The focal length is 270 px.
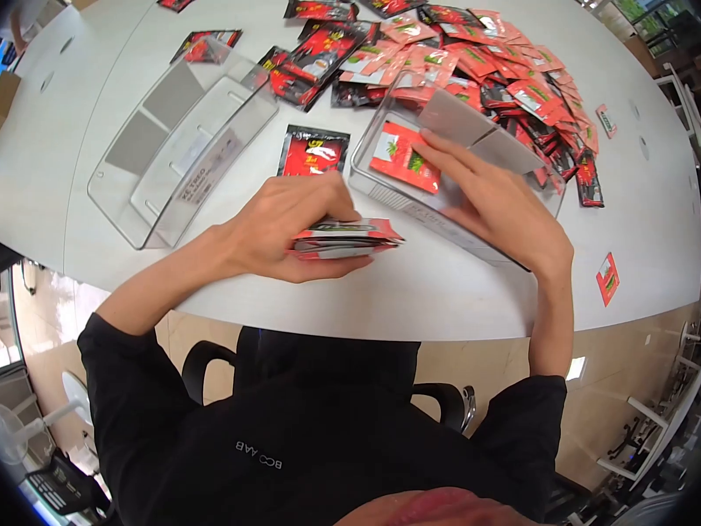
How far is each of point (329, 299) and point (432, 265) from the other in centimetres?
11.4

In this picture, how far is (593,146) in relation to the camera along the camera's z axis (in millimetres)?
286

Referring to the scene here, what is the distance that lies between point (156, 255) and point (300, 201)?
0.201m

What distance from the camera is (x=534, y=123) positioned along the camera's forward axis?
0.263 m

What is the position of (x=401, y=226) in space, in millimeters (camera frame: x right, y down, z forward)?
(53, -38, 276)

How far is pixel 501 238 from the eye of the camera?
21.5 cm

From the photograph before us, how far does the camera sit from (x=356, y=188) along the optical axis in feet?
0.891

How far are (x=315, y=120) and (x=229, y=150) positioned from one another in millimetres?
99

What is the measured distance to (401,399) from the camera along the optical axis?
47.0 centimetres

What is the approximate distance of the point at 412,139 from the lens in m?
0.267

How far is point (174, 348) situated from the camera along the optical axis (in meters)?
0.940

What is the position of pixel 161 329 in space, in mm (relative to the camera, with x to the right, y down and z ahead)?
(-806, 298, 921)

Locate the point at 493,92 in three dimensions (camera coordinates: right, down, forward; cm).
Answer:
(18.4, -21.5, 25.7)

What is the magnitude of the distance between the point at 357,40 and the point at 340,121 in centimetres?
11.7

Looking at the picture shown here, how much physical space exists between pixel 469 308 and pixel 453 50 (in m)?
0.326

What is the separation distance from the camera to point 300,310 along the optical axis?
10.62 inches

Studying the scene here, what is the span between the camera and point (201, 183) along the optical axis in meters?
0.226
